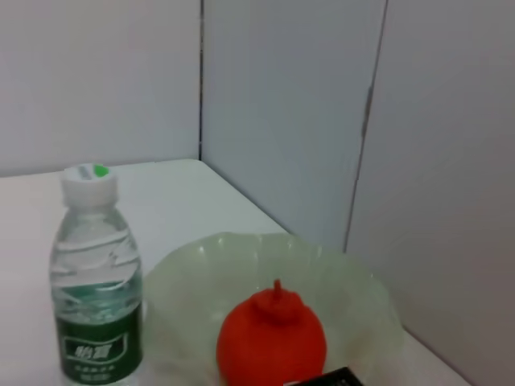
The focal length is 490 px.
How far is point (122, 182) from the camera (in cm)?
73.3
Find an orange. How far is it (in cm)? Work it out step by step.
Location: (272, 341)
Endpoints: (216, 347), (320, 323)
Size in pixels = √((320 - 216)² + (347 - 323)²) = 107 px
Real size ≈ 8.4 cm
Distance = focal length · real size / size in pixels = 490 · 8.4 / 107 = 38.5 cm
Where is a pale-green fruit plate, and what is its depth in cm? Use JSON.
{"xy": [362, 302], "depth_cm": 43.9}
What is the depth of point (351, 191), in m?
0.515
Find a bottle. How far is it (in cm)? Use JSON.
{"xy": [96, 297], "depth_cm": 31.6}
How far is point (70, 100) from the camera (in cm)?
72.1
